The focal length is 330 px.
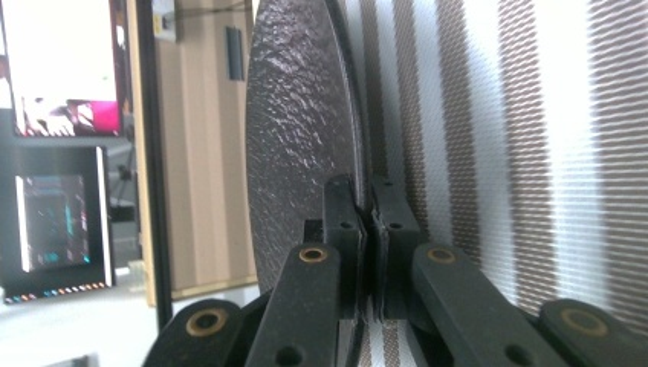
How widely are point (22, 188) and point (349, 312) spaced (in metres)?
1.690

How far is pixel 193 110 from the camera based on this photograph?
1.220 metres

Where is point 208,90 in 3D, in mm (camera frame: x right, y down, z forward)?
(-438, -347, 1250)

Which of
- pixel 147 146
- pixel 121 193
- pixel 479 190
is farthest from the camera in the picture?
pixel 121 193

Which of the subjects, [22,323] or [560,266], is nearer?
[560,266]

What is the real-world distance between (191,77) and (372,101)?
1235mm

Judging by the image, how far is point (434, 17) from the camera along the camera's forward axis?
0.119 m

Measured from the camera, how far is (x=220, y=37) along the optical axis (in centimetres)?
128.0

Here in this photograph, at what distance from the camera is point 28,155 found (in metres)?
1.292

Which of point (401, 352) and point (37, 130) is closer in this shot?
point (401, 352)

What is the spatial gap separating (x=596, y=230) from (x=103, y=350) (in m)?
1.427

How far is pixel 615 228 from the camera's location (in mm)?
76

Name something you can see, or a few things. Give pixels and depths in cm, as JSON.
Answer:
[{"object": "mat", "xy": [497, 153], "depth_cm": 10.1}, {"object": "plate", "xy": [298, 138], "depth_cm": 16.7}]

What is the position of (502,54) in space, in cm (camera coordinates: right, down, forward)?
(5.3, -3.8, 9.8)

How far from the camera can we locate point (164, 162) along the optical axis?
891 millimetres

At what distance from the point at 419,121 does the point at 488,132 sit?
3.0 centimetres

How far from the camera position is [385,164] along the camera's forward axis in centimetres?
14.9

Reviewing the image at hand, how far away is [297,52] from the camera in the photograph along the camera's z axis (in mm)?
152
